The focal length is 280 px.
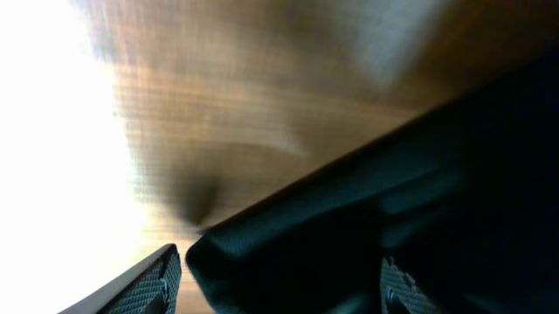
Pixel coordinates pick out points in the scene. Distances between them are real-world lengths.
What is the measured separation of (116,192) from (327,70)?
6.6 cm

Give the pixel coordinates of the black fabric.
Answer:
[350,253]

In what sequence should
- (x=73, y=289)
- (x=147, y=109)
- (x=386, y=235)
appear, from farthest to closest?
(x=73, y=289), (x=386, y=235), (x=147, y=109)

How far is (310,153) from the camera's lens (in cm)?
7.6

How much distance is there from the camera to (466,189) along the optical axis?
9.0cm

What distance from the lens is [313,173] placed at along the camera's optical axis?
0.084m

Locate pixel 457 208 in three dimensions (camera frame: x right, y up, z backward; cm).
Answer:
(6.0, -1.7, -9.5)

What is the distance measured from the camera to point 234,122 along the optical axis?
6.4 centimetres

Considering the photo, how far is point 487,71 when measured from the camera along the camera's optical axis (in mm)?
62

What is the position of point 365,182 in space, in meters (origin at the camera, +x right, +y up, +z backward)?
(0.026, -0.008, -0.087)

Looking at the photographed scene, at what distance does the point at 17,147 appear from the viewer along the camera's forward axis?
2.39 inches

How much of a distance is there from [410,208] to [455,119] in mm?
35

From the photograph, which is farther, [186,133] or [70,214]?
[70,214]

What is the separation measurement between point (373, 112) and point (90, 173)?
0.071m

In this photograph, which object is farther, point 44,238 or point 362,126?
point 44,238

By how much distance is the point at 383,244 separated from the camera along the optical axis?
0.104 meters

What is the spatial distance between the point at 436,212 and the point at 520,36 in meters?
0.059

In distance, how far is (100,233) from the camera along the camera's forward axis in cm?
9.7
